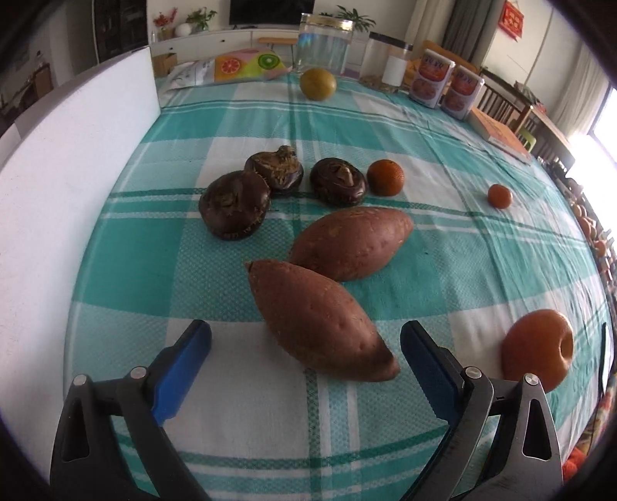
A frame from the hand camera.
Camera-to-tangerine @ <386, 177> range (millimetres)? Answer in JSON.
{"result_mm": 173}
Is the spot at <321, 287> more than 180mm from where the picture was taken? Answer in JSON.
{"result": false}
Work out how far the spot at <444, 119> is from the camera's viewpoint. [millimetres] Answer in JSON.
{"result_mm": 341}
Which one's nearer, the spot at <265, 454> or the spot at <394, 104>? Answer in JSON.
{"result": "spot at <265, 454>"}
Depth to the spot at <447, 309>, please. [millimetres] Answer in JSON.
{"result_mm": 140}
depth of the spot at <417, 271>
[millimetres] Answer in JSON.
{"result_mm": 152}
